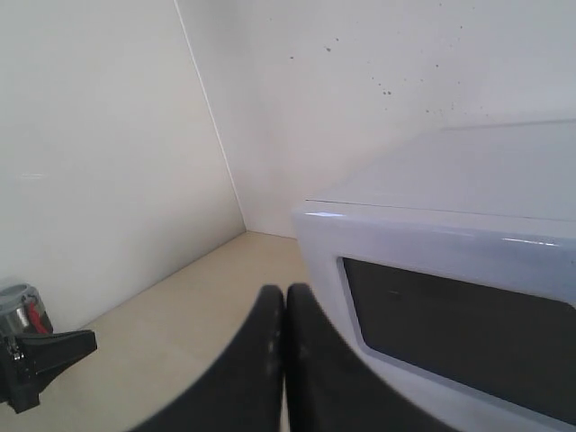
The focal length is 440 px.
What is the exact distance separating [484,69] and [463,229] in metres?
0.337

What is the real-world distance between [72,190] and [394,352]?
70.2 cm

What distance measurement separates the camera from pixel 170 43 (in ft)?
3.329

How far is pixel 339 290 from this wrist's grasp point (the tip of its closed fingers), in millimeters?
403

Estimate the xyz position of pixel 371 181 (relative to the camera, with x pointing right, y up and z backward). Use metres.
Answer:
(0.103, 0.020, -0.541)

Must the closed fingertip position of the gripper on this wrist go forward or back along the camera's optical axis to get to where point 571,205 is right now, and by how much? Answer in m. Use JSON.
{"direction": "forward", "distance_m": 0.229}

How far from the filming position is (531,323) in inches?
13.99

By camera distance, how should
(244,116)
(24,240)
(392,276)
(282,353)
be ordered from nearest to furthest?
(282,353) → (392,276) → (24,240) → (244,116)

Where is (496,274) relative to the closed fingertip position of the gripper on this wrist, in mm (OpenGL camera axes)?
(167, -29, -234)

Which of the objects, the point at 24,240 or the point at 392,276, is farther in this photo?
the point at 24,240

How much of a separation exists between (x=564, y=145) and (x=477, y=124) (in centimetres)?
17.6

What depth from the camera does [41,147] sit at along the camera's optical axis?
850 mm

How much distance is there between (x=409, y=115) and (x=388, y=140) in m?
0.063

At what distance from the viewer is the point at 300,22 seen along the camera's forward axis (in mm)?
788

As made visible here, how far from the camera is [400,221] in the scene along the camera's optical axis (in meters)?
0.410

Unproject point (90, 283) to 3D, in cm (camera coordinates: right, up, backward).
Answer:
(-41.1, -17.9, -93.6)

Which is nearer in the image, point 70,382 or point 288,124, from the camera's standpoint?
point 70,382

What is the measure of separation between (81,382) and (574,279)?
2.414 feet

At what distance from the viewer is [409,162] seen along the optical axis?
1.884 feet

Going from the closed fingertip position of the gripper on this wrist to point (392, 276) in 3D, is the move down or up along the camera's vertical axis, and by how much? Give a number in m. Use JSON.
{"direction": "down", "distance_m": 0.047}

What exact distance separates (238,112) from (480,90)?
0.547 metres

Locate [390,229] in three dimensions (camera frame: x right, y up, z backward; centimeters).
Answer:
(9.7, -3.0, -41.6)

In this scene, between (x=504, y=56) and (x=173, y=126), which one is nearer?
(x=504, y=56)

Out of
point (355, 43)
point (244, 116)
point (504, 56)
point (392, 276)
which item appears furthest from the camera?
point (244, 116)

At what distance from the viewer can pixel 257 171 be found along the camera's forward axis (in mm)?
1058

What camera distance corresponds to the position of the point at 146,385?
68.9 centimetres

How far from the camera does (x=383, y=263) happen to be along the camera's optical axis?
44.3 cm
